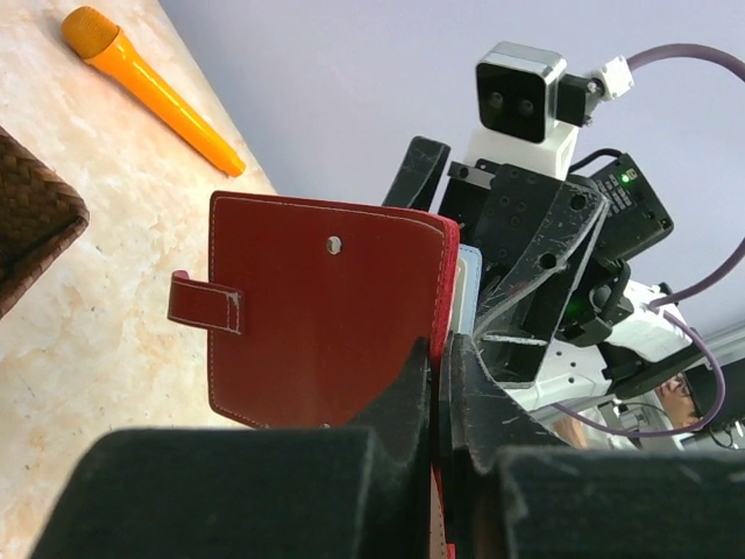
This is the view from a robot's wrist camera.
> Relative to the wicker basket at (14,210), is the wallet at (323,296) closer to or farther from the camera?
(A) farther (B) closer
(B)
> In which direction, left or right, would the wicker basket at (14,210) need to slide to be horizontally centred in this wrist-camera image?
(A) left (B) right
(B)
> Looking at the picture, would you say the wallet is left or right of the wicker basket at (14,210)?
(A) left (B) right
(B)
